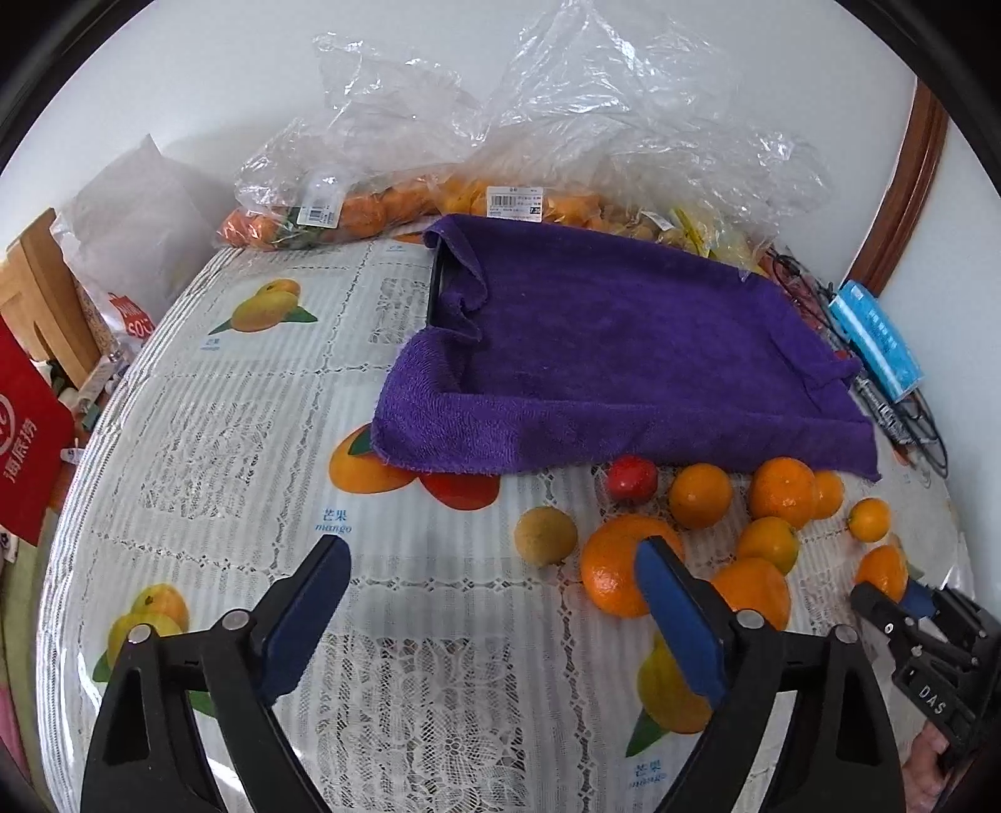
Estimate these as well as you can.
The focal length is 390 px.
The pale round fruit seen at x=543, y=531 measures 26mm across.
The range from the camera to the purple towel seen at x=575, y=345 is 236mm.
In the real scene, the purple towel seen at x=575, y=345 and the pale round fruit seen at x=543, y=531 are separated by 134mm, point to point.
